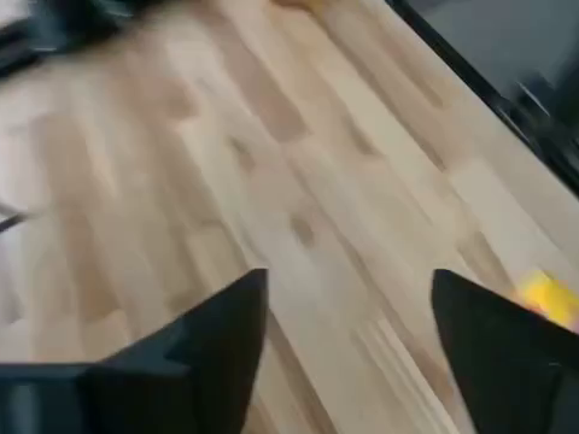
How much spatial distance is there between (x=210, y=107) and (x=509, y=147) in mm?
352

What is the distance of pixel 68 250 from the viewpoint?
441 mm

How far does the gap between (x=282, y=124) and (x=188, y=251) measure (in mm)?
182

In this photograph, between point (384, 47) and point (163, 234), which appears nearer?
point (163, 234)

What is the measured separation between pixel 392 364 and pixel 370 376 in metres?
0.022

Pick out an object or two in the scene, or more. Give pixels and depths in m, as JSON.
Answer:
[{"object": "blurred yellow box", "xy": [555, 298], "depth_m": 0.223}]

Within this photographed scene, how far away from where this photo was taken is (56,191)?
0.476 m

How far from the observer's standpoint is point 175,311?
392 mm

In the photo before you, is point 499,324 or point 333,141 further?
point 333,141

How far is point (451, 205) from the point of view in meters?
0.389

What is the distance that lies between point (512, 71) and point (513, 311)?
468mm

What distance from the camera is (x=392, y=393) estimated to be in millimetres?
329

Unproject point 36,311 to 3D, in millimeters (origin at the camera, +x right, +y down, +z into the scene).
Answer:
(-257, 97, 417)

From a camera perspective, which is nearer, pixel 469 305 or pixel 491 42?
pixel 469 305

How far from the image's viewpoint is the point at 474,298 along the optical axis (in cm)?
8.3

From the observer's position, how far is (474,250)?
0.367m

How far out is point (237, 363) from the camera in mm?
77

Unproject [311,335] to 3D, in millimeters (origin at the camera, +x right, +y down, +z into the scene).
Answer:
(21, 110, 361)
